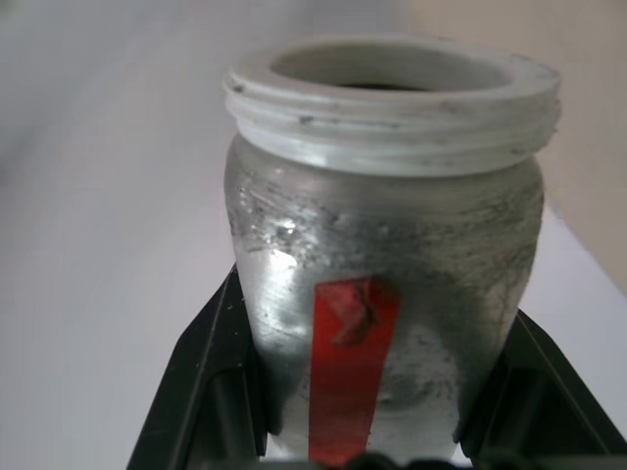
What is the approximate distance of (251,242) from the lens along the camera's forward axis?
5.7 cm

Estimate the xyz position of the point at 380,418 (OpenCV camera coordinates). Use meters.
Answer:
(0.011, 0.029, 0.062)

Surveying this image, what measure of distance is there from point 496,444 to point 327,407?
0.03 meters

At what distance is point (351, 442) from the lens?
0.214 feet

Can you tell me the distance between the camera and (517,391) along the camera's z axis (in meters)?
0.06

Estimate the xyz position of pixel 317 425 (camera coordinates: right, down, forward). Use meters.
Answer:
(0.001, 0.031, 0.064)

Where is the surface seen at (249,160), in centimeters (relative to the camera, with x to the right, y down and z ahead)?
(-0.9, -1.1, 5.7)

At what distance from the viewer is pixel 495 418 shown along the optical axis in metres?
0.07

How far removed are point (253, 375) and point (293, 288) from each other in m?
0.02

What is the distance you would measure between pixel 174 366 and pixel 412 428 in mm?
40

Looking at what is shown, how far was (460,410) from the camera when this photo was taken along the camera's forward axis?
65 mm

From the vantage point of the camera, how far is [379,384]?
0.06 m

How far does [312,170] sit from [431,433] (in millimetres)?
49

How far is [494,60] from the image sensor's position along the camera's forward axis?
6.1cm

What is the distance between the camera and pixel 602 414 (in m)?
0.06

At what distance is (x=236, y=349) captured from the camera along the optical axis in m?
0.06

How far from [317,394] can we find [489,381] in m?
0.03

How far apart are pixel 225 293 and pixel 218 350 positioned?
0.01 metres
